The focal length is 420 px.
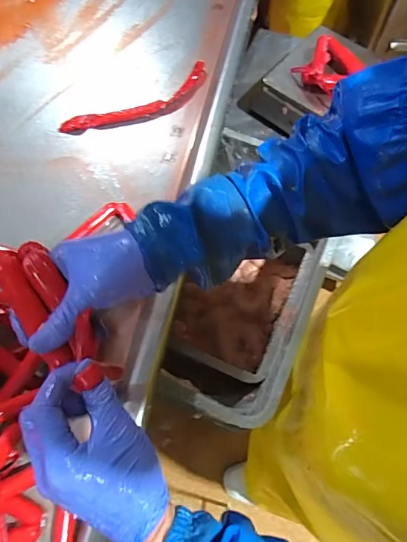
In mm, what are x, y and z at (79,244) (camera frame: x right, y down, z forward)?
(-110, -26, 377)

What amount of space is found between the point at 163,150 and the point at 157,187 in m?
0.083

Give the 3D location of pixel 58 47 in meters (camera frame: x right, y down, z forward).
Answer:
(-0.310, -0.482, 0.862)

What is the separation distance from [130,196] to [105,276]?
39.2cm

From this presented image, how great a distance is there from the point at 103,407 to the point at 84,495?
0.060 m

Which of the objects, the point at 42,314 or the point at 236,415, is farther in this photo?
the point at 236,415

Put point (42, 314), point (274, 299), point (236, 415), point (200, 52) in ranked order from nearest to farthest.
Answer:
point (42, 314)
point (236, 415)
point (200, 52)
point (274, 299)

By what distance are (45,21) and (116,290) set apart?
82.9 cm

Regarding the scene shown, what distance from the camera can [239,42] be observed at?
81.4cm

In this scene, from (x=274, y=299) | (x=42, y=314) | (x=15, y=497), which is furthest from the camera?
(x=274, y=299)

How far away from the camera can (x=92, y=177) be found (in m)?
0.740

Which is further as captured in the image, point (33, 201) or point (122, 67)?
point (122, 67)

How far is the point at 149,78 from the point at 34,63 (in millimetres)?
250

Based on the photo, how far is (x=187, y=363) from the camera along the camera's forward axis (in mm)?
840

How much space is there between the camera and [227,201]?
377 mm

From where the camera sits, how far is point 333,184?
391 millimetres

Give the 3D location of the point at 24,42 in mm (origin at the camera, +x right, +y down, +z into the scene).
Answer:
(-382, -492, 858)

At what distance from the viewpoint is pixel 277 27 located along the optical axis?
5.111ft

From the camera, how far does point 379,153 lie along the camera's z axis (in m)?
0.352

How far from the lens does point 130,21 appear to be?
88.1cm

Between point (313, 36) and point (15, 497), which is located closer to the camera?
point (15, 497)

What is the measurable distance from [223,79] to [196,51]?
0.129 m

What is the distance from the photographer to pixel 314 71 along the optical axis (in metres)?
0.814
